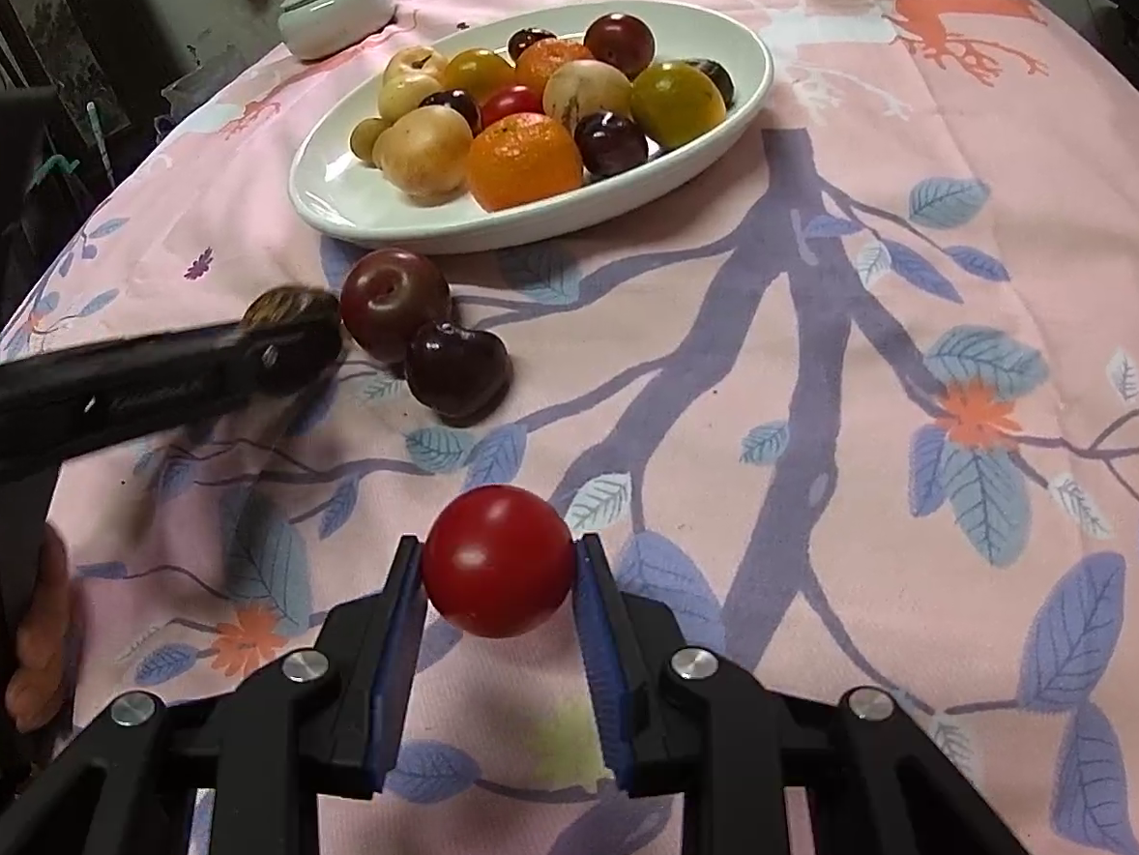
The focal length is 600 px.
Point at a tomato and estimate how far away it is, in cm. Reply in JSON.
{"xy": [501, 549], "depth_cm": 10.5}
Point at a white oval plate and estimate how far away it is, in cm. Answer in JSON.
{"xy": [340, 196], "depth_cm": 29.5}
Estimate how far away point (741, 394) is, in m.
0.164
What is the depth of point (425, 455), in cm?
18.7
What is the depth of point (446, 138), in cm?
24.9
